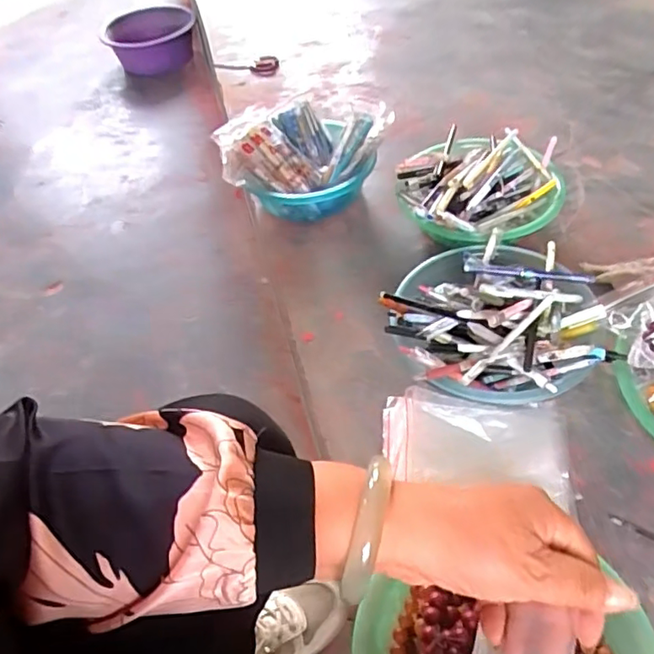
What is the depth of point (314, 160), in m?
0.850
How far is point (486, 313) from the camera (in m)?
0.601
